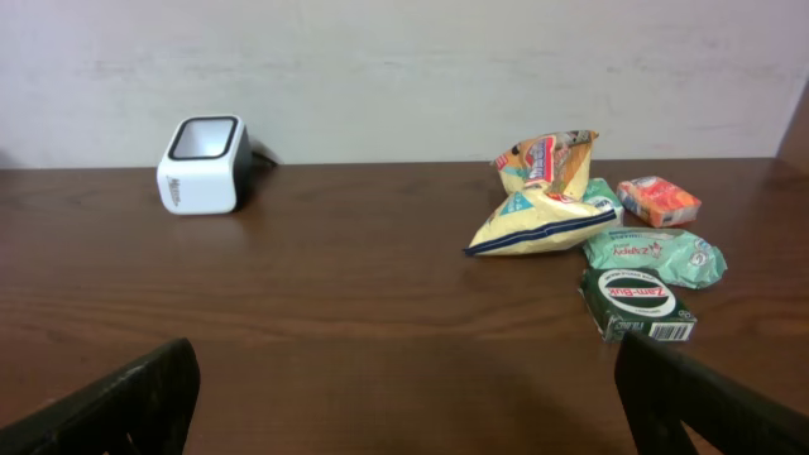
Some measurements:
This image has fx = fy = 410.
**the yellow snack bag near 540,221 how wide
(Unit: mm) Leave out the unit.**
60

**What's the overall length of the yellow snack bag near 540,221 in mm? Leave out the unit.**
113

